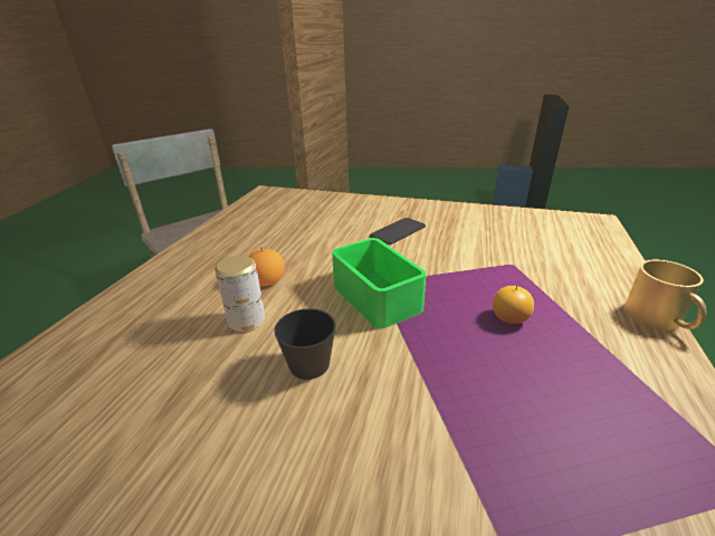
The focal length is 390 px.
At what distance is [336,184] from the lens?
200.2cm

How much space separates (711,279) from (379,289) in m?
2.446

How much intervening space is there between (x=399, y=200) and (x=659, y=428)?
33.71 inches

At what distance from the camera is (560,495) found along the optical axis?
1.446 feet

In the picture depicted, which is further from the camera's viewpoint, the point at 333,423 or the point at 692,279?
the point at 692,279

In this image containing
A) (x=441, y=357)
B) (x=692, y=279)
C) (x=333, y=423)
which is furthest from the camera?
(x=692, y=279)

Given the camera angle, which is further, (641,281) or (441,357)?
(641,281)

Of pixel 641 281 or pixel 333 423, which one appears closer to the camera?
pixel 333 423

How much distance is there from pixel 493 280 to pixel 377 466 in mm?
477

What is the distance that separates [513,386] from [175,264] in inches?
29.41

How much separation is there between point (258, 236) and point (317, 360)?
53.6cm

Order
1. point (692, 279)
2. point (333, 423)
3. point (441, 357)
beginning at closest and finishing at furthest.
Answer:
point (333, 423) → point (441, 357) → point (692, 279)

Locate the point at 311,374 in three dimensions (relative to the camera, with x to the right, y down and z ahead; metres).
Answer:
(-0.069, 0.159, 0.588)

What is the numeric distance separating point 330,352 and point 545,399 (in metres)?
0.313

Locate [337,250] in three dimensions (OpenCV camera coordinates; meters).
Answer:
(-0.039, -0.034, 0.779)

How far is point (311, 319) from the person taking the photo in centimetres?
62.6

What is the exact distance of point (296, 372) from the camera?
0.589 metres

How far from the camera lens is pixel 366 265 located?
0.838 m

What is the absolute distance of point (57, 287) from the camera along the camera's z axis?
88.83 inches

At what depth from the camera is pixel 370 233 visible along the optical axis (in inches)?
39.33

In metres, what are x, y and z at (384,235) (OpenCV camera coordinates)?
(0.069, -0.083, 0.991)

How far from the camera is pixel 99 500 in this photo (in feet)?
1.467

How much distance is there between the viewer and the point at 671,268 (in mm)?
695
